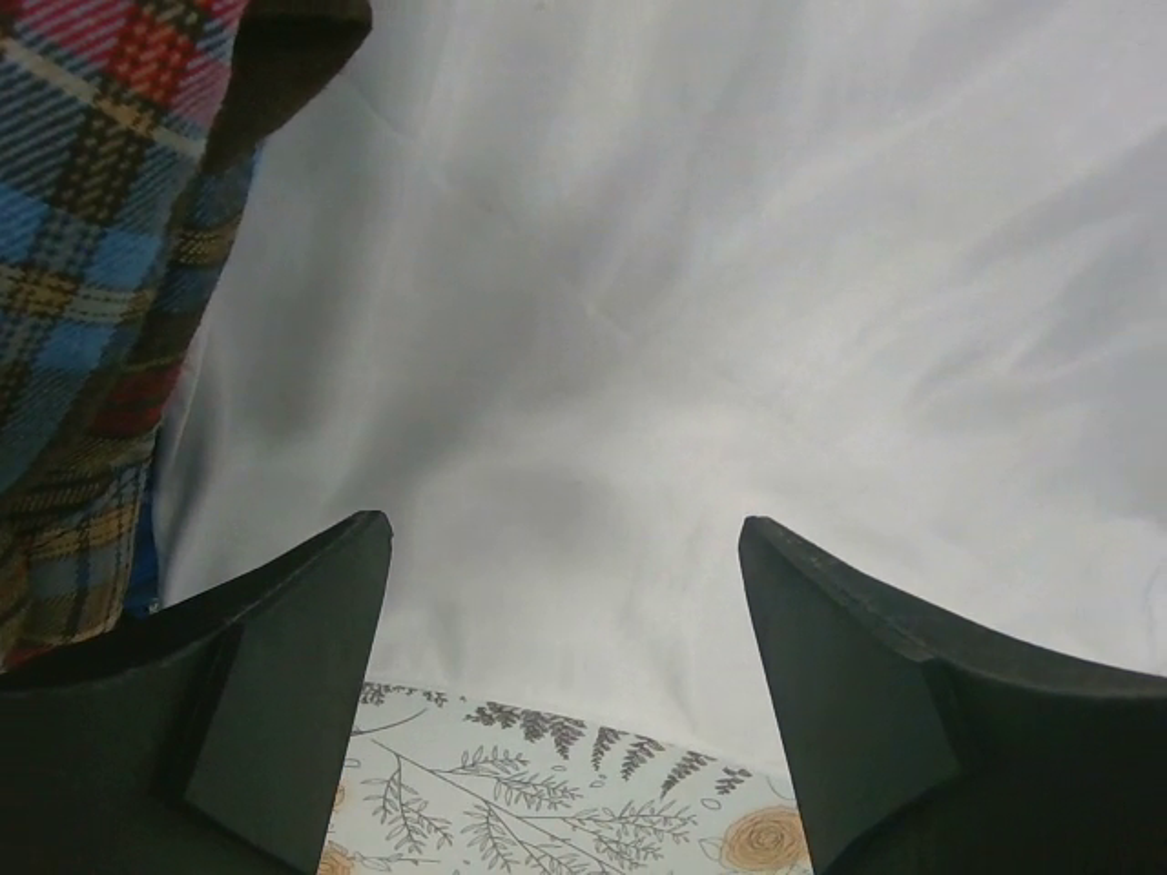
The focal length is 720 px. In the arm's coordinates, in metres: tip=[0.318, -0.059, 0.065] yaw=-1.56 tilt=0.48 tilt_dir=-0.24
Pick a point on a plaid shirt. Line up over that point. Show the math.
Plaid shirt: at (128, 137)
Going straight down, the gripper lands at: (542, 439)
Error right in the image ≈ -0.049 m
Error up in the image ≈ 0.076 m
Image right, in the arm's axes = (cos(yaw), sin(yaw)) = (cos(-1.56), sin(-1.56)) = (0.011, -1.000)
Image up, in the arm's axes = (-sin(yaw), cos(yaw)) = (1.000, 0.011)
Move = error right * image right + error up * image up = -0.049 * (0.011, -1.000) + 0.076 * (1.000, 0.011) = (0.075, 0.050) m
Target = tip + move = (0.318, -0.059) + (0.075, 0.050) = (0.393, -0.009) m
Length of the move = sqrt(0.075^2 + 0.050^2) = 0.090 m
Lined up before the move (within 0.02 m)? 0.090 >= 0.02, so no
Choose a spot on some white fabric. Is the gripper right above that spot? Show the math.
White fabric: at (602, 281)
Going straight down, the gripper lands at: (542, 439)
Error right in the image ≈ 0.015 m
Error up in the image ≈ 0.042 m
Image right, in the arm's axes = (cos(yaw), sin(yaw)) = (cos(-1.56), sin(-1.56)) = (0.011, -1.000)
Image up, in the arm's axes = (-sin(yaw), cos(yaw)) = (1.000, 0.011)
Move = error right * image right + error up * image up = 0.015 * (0.011, -1.000) + 0.042 * (1.000, 0.011) = (0.042, -0.015) m
Target = tip + move = (0.318, -0.059) + (0.042, -0.015) = (0.360, -0.074) m
Length of the move = sqrt(0.042^2 + (-0.015)^2) = 0.045 m
Lined up (within 0.02 m)? 0.045 >= 0.02, so no
